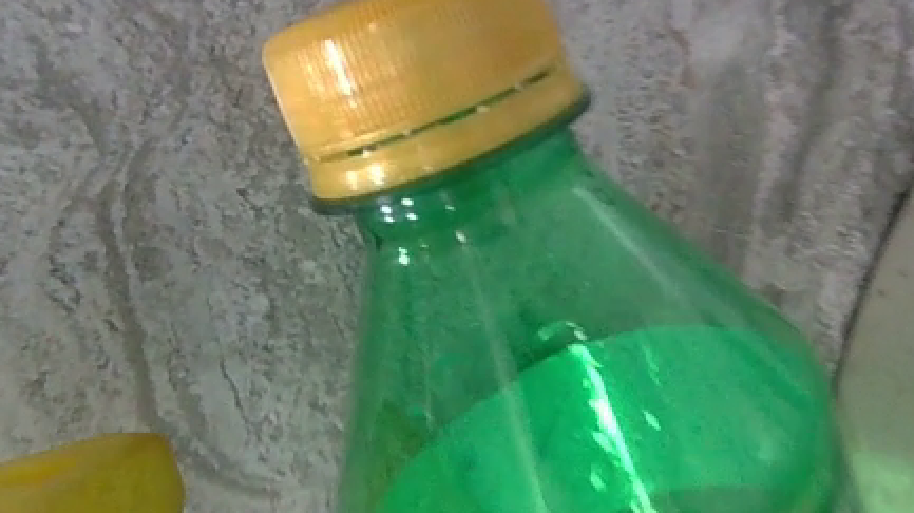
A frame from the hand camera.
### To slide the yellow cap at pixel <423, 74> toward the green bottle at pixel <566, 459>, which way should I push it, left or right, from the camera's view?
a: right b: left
a

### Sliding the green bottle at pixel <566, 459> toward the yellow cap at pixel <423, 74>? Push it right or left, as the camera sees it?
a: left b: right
a

